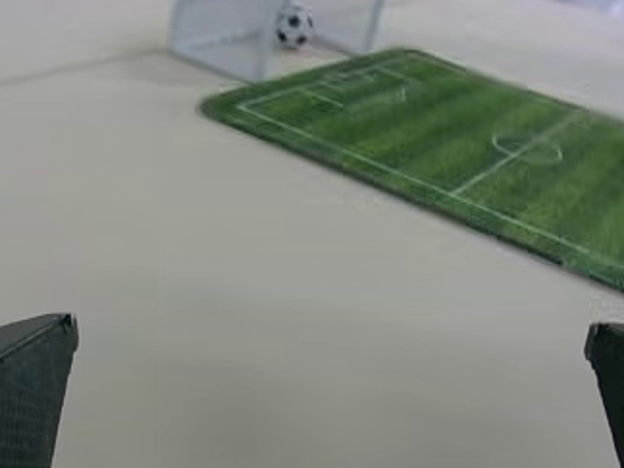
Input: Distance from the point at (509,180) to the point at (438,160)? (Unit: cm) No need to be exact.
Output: Approximately 3 centimeters.
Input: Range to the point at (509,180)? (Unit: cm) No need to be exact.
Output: Approximately 31 centimeters.
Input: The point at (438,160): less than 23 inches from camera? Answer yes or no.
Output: Yes.
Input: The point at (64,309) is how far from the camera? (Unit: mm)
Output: Approximately 181 millimeters.
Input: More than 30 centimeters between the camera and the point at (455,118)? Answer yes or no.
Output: Yes.
